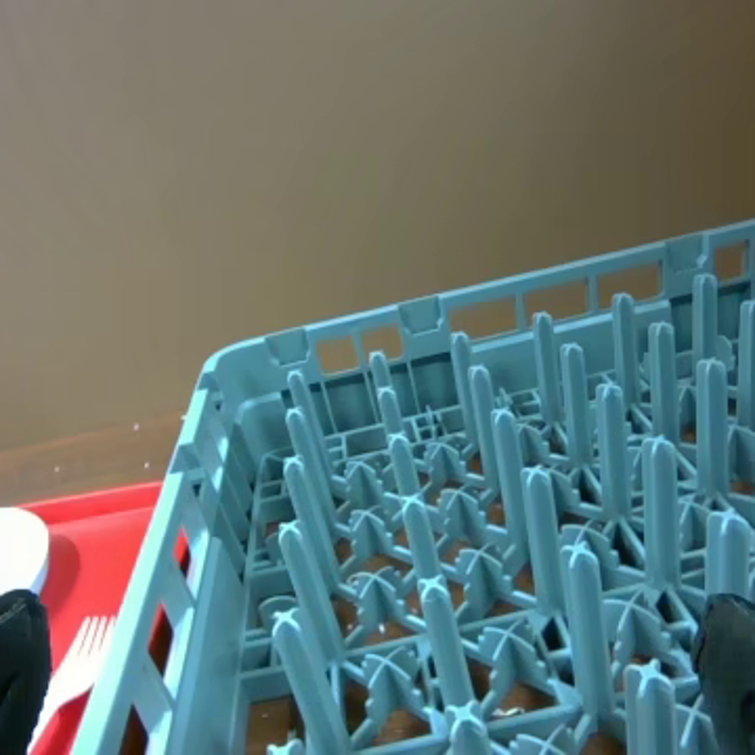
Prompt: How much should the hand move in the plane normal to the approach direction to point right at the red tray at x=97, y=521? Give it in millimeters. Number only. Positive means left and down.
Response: [202, 229]

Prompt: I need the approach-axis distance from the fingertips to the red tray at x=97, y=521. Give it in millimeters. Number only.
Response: 330

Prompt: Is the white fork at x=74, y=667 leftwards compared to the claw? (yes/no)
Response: Yes

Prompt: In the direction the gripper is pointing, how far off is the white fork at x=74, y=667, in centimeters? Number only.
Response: 18.7

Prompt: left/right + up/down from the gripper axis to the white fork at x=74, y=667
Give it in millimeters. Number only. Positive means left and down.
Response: [158, 216]

